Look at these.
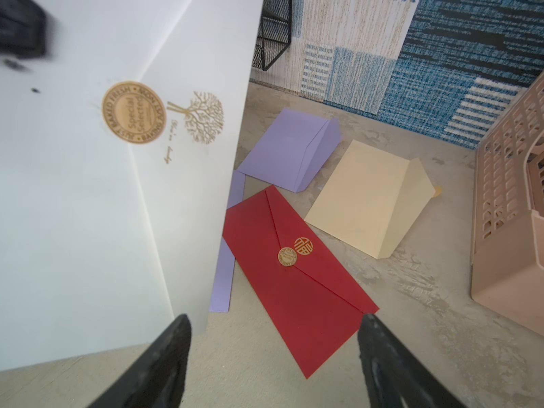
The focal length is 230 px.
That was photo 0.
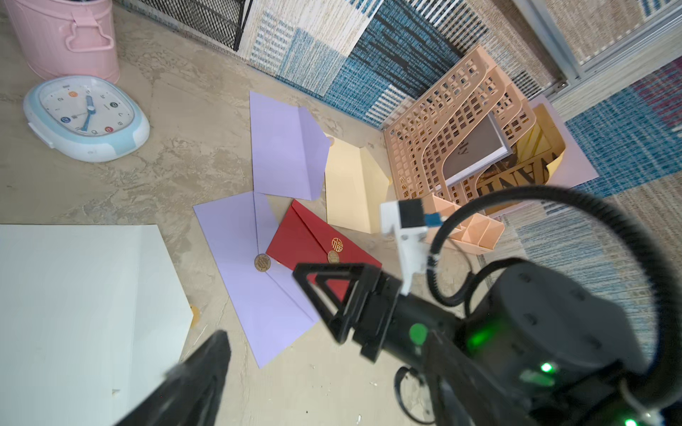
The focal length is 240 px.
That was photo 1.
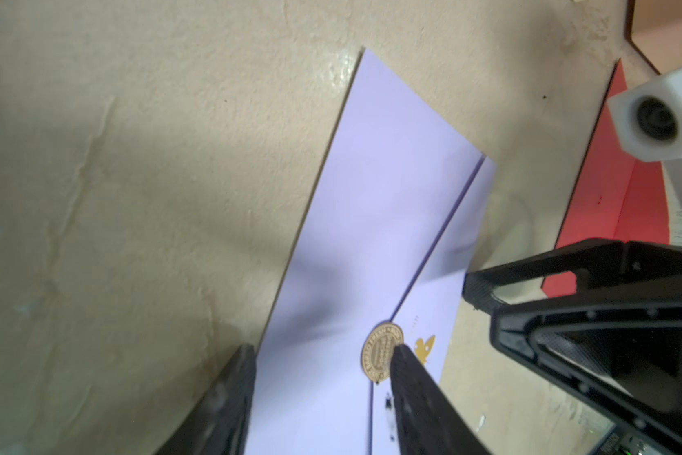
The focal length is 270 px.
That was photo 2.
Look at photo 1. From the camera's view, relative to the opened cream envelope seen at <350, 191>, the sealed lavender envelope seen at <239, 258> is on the left.
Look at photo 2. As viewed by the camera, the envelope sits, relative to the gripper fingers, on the right.
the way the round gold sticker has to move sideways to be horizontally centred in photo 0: right.
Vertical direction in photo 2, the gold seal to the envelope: up.
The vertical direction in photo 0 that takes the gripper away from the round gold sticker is down.
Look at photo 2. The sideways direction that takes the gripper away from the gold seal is left.
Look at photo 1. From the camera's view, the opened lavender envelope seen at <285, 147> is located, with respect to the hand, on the left.
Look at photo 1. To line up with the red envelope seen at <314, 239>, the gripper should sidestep left.
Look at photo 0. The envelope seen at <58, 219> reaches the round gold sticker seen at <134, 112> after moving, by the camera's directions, 27 millimeters to the right, 46 millimeters up and 9 millimeters forward.
